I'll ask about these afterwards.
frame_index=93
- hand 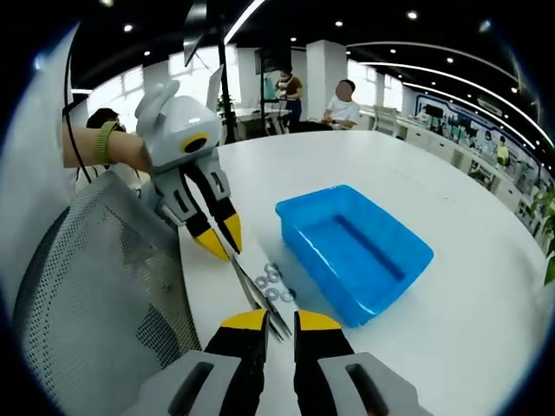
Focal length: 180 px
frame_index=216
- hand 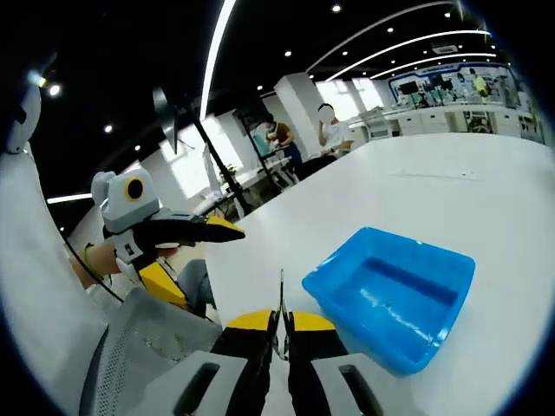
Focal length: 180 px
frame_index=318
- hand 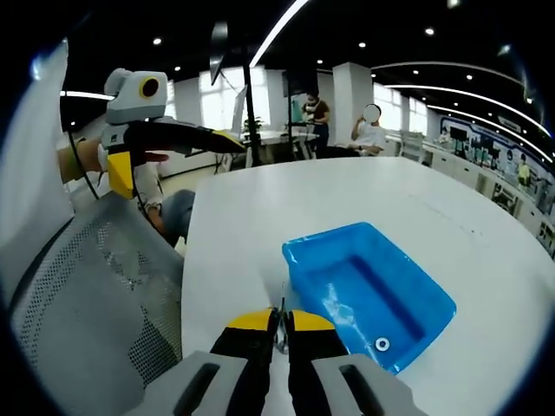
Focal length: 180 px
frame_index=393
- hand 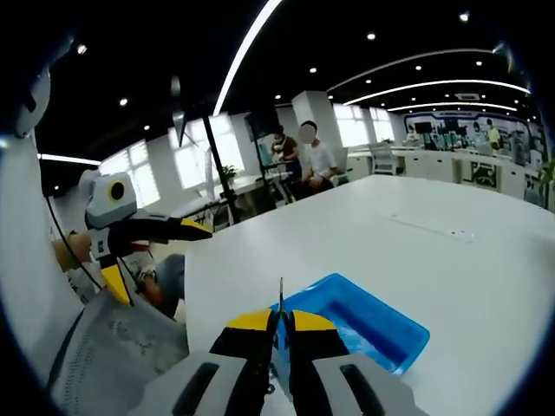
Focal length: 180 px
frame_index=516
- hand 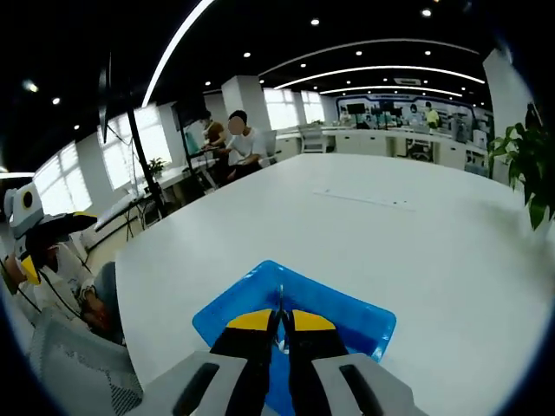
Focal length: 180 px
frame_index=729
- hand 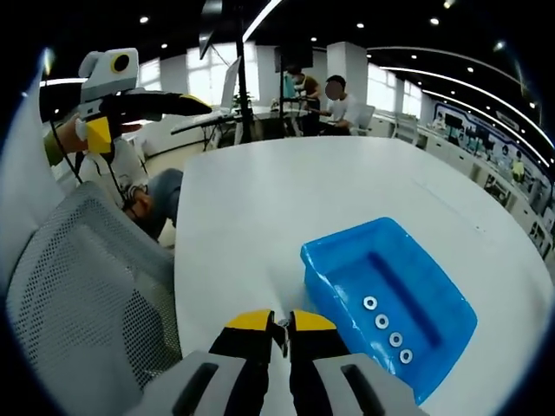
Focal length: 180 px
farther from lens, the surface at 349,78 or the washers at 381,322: surface at 349,78
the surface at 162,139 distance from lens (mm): 3380
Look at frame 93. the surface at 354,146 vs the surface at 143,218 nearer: surface at 143,218
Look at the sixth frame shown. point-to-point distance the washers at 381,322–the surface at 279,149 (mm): 535
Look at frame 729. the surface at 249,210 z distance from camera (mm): 293
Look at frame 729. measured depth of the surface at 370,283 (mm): 180
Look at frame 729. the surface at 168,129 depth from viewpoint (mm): 3298
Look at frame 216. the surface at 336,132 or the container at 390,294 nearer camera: container at 390,294
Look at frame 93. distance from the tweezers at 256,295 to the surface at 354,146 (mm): 664
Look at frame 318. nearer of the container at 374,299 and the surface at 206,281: container at 374,299
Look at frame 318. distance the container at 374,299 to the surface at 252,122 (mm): 888
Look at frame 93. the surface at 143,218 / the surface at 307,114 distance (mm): 4486
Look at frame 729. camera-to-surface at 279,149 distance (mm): 550
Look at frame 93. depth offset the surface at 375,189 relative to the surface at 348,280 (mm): 166
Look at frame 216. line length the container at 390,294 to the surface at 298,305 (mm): 128
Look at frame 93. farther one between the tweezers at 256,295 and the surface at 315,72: surface at 315,72
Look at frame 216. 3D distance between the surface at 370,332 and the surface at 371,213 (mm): 283
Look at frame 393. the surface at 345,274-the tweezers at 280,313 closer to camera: tweezers at 280,313
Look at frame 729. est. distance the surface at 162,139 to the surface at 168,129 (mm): 267
